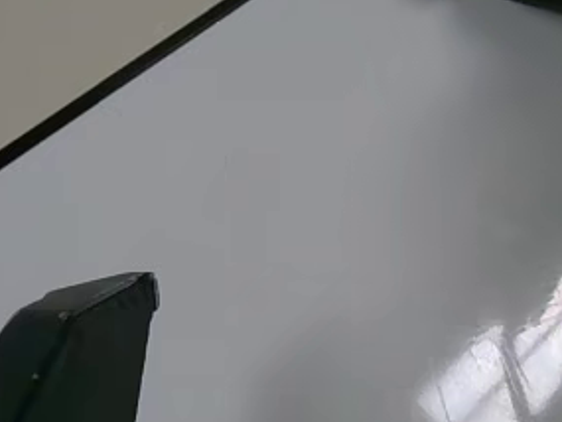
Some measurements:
- How far does point column 509, row 320 lie from the point of view of this shot (m)? Use a full sentence.
- From the lens, point column 509, row 320 is about 0.164 m away.
- Measure the straight-line distance from point column 426, row 176 to point column 373, row 8. (in m) Use a full sentence.
- A string stretched from point column 426, row 176 to point column 373, row 8 would measure 0.056 m.
- Give me the range from the camera to point column 486, row 281. (in m) Use a full sentence.
- From where the picture was taken, point column 486, row 281 is about 0.169 m away.
- Which of these is closer to the viewer: point column 426, row 176 or point column 139, row 375? Use a full sentence.
- Out of point column 426, row 176 and point column 139, row 375, closest to the camera is point column 139, row 375.
